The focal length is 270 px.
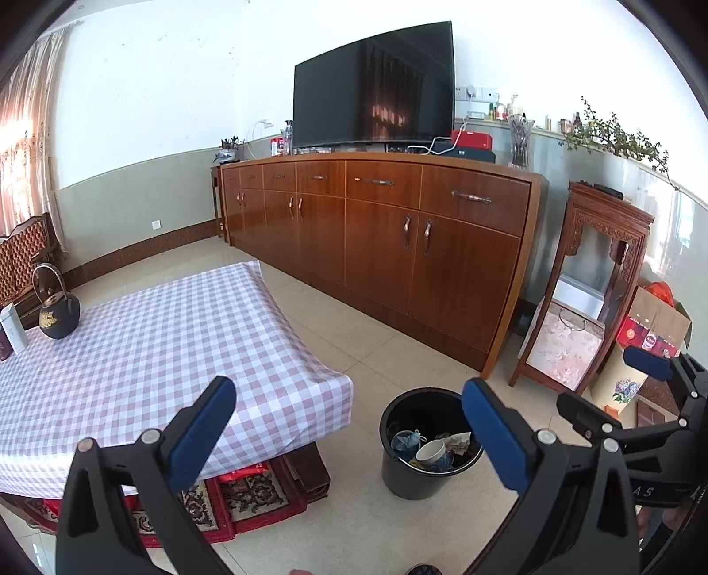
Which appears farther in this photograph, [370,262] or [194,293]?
[370,262]

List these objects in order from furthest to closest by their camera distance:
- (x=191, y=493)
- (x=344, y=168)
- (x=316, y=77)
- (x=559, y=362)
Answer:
(x=316, y=77), (x=344, y=168), (x=559, y=362), (x=191, y=493)

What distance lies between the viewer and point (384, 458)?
552 mm

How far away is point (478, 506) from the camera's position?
513mm

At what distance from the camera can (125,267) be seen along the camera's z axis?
2.02m

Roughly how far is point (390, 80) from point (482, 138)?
0.63m

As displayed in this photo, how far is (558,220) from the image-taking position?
87.4 centimetres

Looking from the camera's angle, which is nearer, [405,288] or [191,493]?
[191,493]

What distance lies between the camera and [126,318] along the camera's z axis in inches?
19.24

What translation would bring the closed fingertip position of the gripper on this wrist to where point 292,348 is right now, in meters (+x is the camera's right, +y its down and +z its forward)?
(-0.085, 0.041, 0.294)

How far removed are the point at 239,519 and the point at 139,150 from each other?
9.552 feet

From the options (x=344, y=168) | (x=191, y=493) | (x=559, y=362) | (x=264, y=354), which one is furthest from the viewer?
(x=344, y=168)

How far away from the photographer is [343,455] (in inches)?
27.44

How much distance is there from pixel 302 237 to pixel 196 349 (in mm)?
1182

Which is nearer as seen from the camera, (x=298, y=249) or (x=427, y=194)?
(x=427, y=194)

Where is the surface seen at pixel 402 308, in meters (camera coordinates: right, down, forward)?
(0.244, 0.028, 1.160)

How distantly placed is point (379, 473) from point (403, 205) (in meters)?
0.91

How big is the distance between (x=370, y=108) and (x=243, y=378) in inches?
54.99

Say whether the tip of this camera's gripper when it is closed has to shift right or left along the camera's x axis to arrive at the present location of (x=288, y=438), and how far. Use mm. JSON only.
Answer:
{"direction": "left", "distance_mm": 86}

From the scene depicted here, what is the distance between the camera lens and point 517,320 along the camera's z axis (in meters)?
1.17

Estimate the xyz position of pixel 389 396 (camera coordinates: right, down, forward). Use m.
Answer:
(0.152, 0.332, 0.901)

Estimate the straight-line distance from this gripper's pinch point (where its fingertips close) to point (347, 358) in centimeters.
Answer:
96.8

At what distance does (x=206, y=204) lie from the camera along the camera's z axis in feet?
8.12

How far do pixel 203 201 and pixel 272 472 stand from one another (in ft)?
8.99

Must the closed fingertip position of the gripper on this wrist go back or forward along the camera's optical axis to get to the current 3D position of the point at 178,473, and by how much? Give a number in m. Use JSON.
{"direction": "back", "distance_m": 0.073}

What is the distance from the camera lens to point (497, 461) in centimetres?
7.1

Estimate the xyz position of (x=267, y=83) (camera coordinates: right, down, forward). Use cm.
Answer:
(-71.3, -200.2, 180.5)
